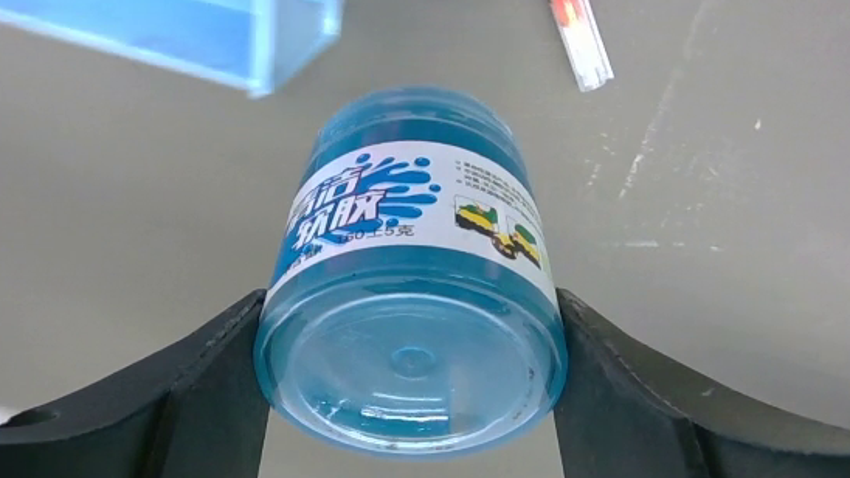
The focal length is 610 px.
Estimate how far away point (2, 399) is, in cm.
53.5
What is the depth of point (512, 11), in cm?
26.4
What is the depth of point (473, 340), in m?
0.11
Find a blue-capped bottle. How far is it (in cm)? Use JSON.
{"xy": [410, 335], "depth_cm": 11.0}
